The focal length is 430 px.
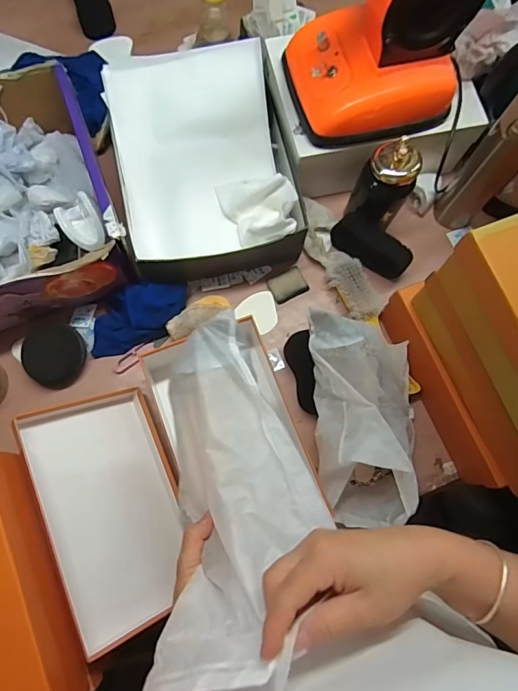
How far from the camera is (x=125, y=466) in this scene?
580mm

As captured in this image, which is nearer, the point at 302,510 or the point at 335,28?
the point at 302,510

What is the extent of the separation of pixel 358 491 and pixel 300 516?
0.932 feet

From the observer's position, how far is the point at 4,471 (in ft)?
1.511

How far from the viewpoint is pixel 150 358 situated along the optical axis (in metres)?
0.645

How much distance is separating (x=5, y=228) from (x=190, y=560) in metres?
0.565

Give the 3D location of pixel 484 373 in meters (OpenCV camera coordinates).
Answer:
(0.253, 0.034, 0.504)

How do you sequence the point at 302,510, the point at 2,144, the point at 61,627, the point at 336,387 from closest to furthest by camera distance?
the point at 302,510, the point at 61,627, the point at 336,387, the point at 2,144

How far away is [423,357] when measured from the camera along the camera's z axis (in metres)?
0.627

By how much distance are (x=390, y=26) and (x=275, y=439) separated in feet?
1.668

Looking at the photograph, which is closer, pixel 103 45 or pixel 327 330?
pixel 327 330

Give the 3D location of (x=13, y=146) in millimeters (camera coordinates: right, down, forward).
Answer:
(-383, -308, 667)

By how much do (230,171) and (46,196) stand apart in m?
0.282

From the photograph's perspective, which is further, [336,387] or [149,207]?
[149,207]

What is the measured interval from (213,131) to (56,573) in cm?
64.5

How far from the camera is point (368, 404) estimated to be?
562 mm

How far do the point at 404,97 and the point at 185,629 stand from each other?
0.669m

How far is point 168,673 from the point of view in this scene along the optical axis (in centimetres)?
28.1

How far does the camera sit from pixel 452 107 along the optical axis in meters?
0.674

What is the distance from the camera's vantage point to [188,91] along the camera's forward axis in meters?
0.677

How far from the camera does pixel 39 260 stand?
2.043 ft

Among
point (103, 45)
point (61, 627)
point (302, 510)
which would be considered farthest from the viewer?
point (103, 45)

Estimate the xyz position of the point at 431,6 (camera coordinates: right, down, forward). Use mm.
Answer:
(199, -393, 540)
